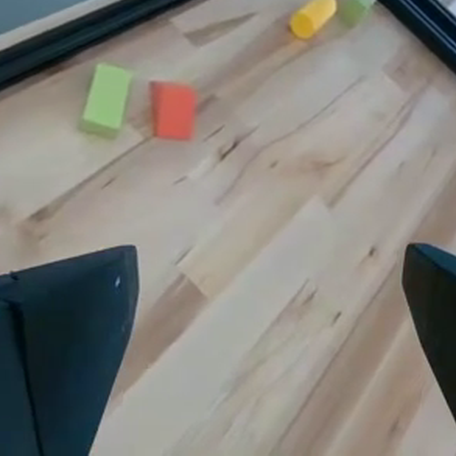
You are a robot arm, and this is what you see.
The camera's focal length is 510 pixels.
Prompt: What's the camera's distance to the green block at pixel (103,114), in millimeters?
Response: 395

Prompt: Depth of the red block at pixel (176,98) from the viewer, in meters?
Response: 0.429

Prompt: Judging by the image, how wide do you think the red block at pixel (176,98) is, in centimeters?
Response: 3.6

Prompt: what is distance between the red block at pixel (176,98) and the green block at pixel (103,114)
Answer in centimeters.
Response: 6.6

